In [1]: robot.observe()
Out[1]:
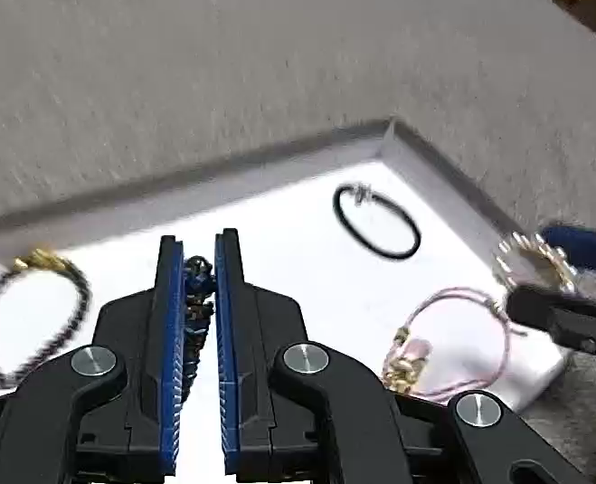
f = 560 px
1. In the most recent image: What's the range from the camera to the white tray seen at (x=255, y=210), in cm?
31.9cm.
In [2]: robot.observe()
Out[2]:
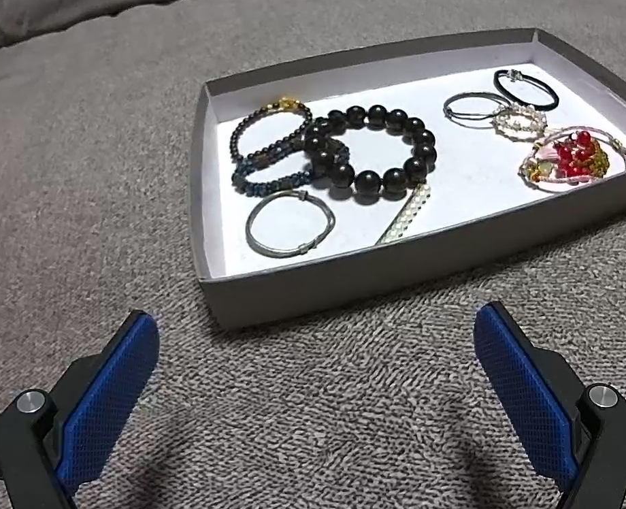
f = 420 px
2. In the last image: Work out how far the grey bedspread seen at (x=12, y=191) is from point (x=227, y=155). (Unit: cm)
17.9cm.
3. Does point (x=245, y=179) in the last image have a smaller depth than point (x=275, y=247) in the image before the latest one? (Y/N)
Y.
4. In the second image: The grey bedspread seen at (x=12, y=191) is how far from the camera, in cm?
26.2cm.
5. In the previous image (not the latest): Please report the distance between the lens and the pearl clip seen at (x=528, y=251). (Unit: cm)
24.1cm.
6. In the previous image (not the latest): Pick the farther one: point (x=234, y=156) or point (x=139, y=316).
Point (x=234, y=156).
